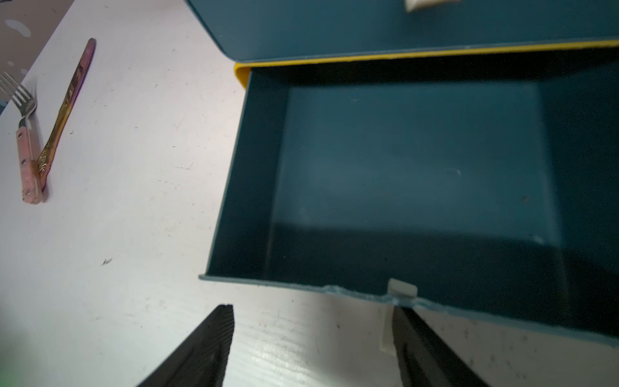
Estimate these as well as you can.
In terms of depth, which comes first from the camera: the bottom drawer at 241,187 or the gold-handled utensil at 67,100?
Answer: The bottom drawer.
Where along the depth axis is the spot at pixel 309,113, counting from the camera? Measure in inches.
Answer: 6.6 in.
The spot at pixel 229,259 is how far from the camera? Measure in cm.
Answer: 12.3 cm.
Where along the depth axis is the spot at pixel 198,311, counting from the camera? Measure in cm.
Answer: 16.5 cm.
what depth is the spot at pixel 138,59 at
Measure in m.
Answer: 0.275 m.
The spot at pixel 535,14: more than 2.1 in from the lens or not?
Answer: Yes.
